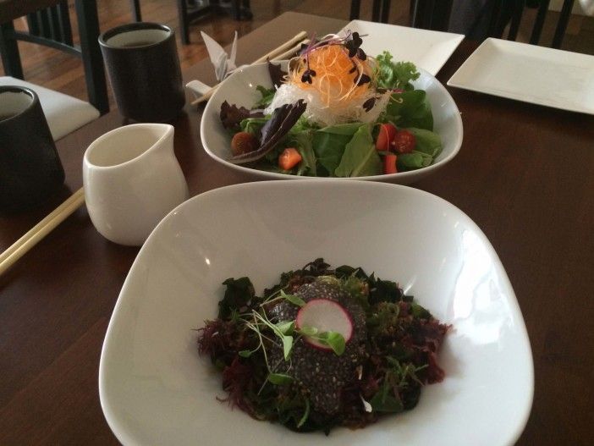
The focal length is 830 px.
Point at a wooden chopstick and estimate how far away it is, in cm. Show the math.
Position in the image: (268, 56)
Edges: (191, 104), (306, 35)
Span in pixels = sqrt((306 - 191)**2 + (104 - 35)**2) = 134 px
Physical span ~ 12.3 cm
Depth = focal length * physical span / span in pixels = 830 * 12.3 / 134 = 76.2 cm
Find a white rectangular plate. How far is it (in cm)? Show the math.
Position in the image: (407, 43)
Edges: (341, 30), (452, 52)
Span in pixels = sqrt((452 - 341)**2 + (52 - 30)**2) = 113 px
Physical span ~ 10.5 cm
Depth = focal length * physical span / span in pixels = 830 * 10.5 / 113 = 77.1 cm
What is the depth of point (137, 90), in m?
0.64
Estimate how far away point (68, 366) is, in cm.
48.4
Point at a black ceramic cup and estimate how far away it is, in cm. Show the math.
Position in the image: (144, 71)
Edges: (128, 24), (162, 121)
Span in pixels = sqrt((162 - 128)**2 + (121 - 24)**2) = 103 px
Physical span ~ 8.0 cm
Depth = focal length * physical span / span in pixels = 830 * 8.0 / 103 = 64.5 cm
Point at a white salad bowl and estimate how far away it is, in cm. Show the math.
Position in the image: (250, 96)
Edges: (202, 117), (461, 132)
Span in pixels = sqrt((461 - 202)**2 + (132 - 117)**2) = 259 px
Physical span ~ 20.0 cm
Depth = focal length * physical span / span in pixels = 830 * 20.0 / 259 = 64.1 cm
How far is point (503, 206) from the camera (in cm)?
58.2
